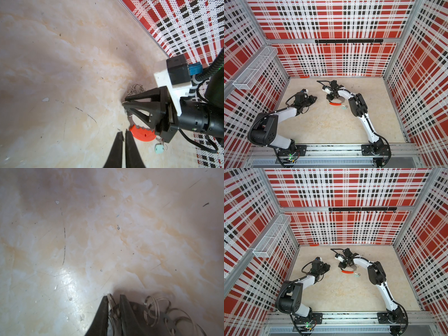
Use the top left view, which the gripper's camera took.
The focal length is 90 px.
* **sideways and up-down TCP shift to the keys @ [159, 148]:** 11 cm to the right, then 22 cm down.
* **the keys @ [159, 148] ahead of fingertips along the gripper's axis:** 12 cm.
